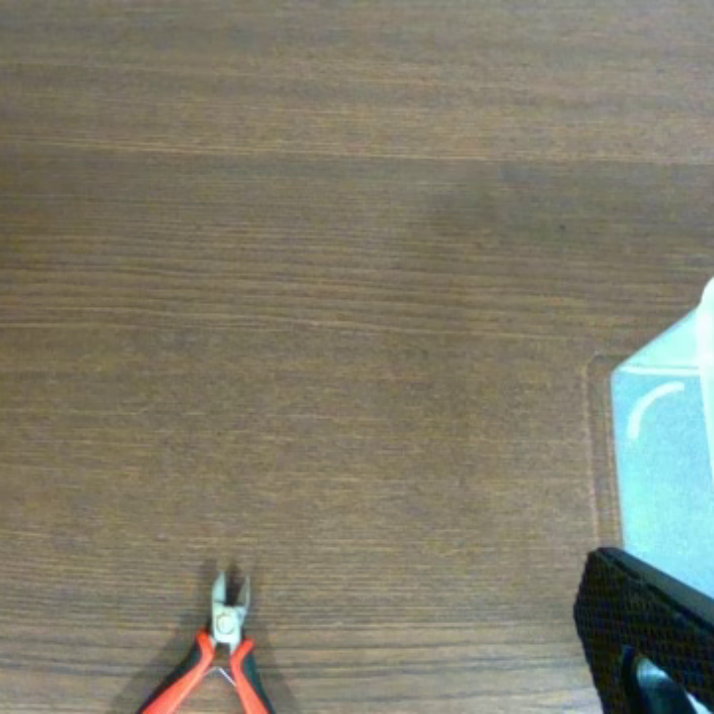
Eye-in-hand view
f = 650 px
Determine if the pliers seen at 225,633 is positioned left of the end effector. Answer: yes
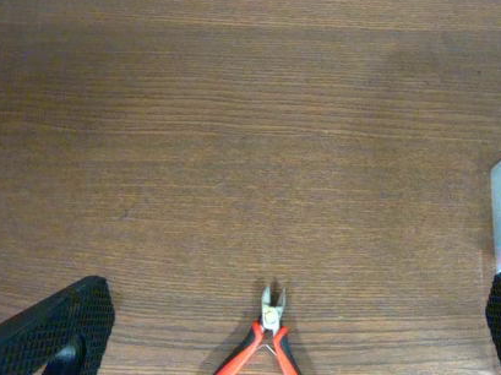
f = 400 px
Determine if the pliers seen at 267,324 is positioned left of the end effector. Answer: yes
